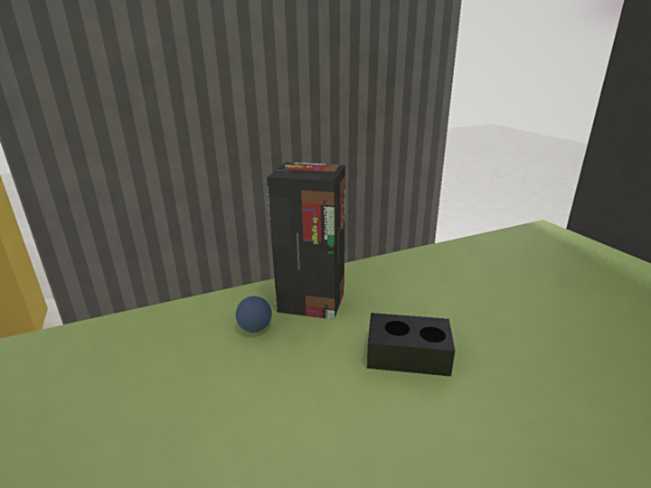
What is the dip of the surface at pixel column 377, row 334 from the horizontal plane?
0 degrees
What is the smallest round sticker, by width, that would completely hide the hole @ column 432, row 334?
1 inch
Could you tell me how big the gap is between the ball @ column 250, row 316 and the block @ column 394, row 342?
4 inches
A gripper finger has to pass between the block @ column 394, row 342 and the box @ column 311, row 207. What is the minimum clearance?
2 inches
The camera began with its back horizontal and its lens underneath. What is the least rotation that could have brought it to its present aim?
65 degrees
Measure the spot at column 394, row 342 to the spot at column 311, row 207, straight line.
6 inches
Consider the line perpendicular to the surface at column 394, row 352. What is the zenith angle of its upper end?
90 degrees
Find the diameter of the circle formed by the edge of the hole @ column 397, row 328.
1 inch
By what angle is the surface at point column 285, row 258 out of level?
90 degrees
